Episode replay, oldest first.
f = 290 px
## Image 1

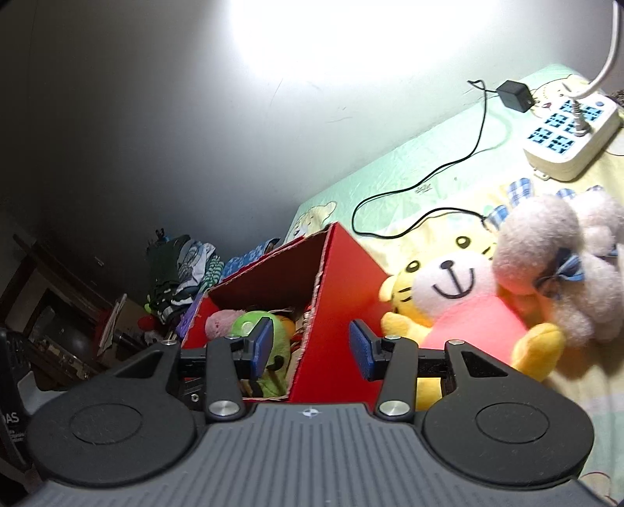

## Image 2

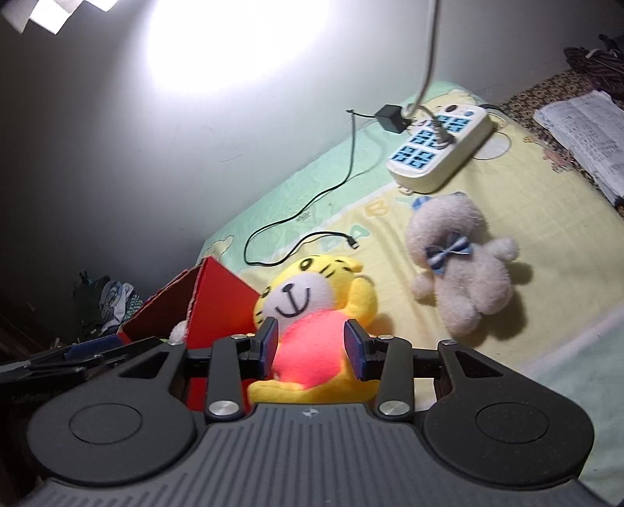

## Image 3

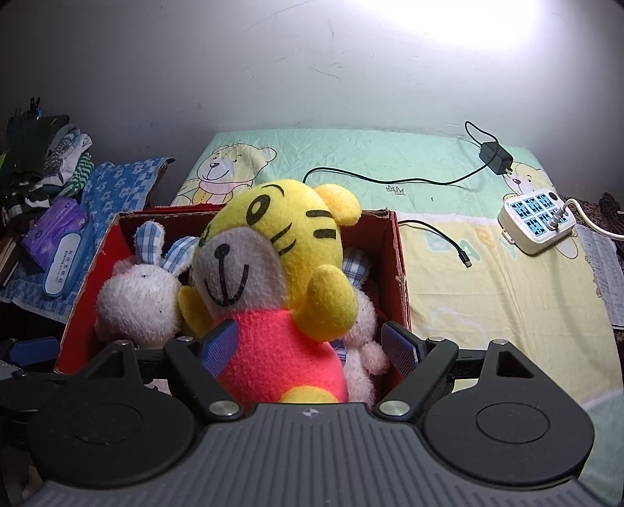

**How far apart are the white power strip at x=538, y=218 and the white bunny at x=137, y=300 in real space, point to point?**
53.6 cm

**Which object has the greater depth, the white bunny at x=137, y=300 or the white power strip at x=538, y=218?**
the white power strip

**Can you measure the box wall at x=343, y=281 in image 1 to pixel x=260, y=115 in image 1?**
52.7 cm

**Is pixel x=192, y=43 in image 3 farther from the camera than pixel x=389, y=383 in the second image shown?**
yes

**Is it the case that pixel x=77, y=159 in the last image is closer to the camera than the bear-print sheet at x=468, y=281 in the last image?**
no

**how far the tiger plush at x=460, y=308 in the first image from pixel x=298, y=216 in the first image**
59.7 cm

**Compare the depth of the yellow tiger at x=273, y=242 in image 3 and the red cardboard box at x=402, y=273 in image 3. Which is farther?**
the red cardboard box

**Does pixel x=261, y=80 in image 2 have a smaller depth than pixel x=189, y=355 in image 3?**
no

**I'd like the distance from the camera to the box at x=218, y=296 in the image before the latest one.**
32.1 cm

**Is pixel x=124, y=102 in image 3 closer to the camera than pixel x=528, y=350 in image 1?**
no

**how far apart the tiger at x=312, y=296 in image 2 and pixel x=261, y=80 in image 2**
49.7 cm

